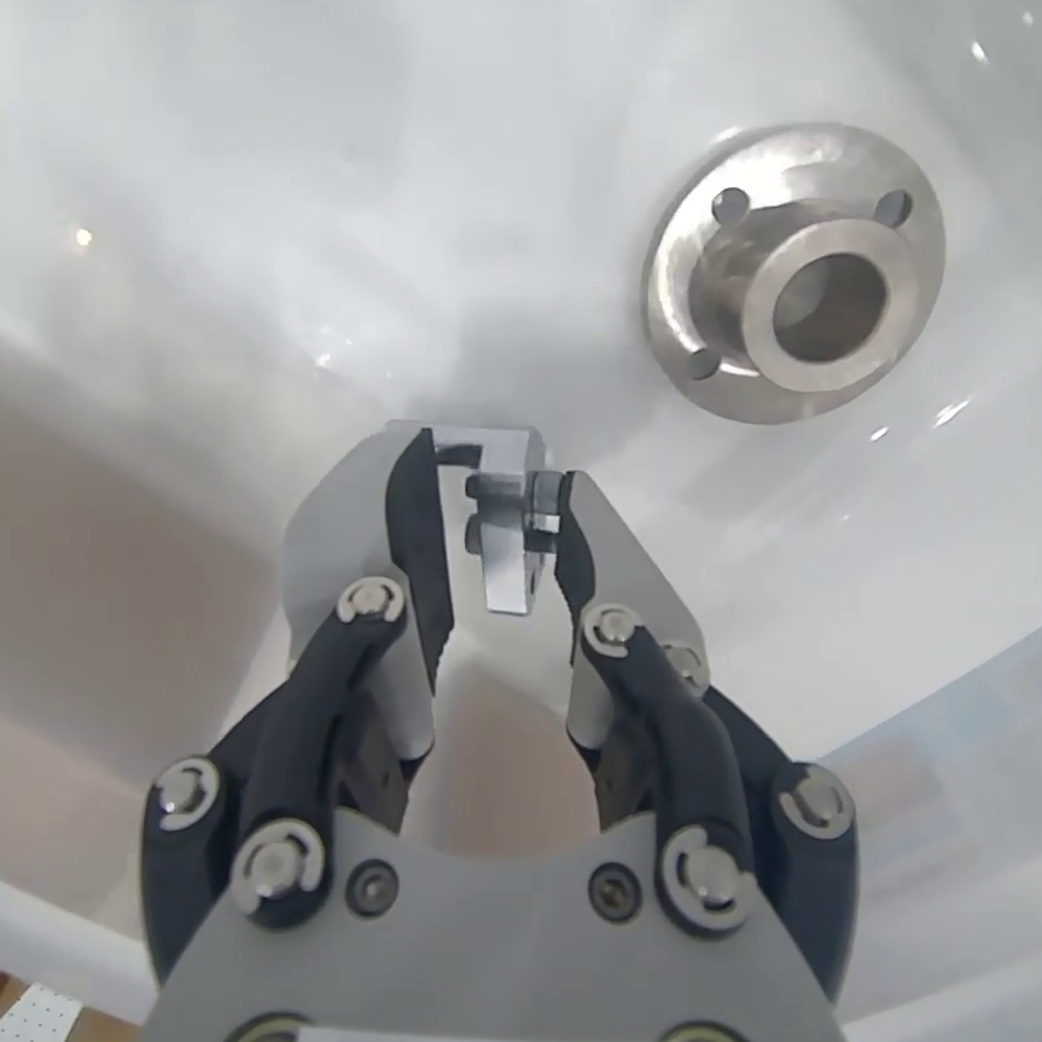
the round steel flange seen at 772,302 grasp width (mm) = 59
